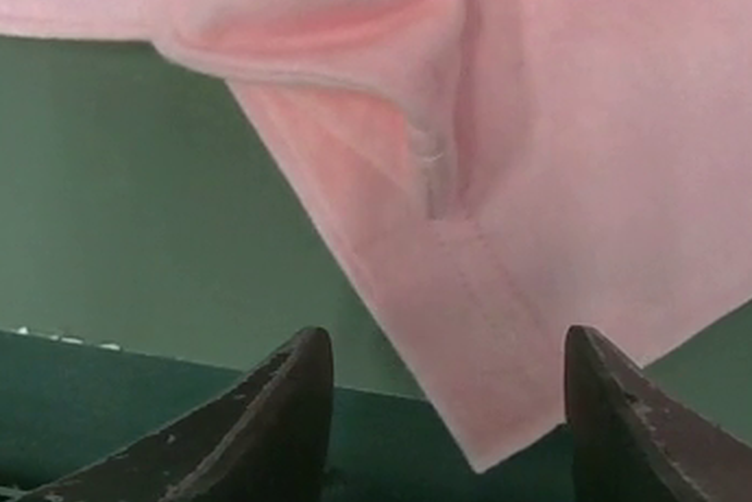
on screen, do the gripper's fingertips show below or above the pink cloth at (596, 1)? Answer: Below.
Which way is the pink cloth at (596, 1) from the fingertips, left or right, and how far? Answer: 1.1 inches right.
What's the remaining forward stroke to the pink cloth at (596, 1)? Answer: 2.0 inches.
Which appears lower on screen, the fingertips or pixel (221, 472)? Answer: Pixel (221, 472).
